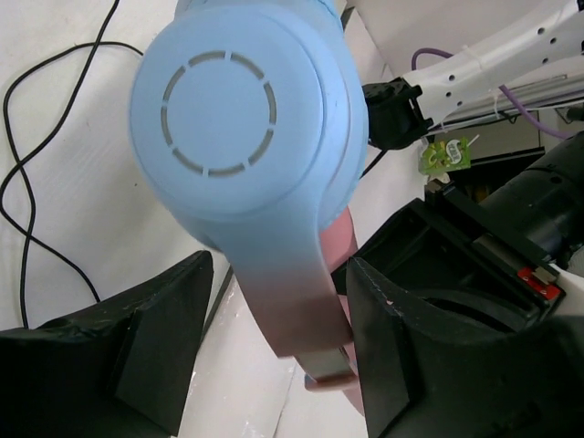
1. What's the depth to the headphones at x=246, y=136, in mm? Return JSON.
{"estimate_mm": 99}
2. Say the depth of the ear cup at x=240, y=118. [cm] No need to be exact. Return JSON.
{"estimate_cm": 10}
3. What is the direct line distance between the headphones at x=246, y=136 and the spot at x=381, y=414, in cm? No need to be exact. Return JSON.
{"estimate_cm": 8}
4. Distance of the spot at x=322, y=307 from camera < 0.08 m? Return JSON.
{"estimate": false}
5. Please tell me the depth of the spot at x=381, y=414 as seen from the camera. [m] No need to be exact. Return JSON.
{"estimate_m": 0.09}
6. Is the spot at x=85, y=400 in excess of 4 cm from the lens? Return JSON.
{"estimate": true}
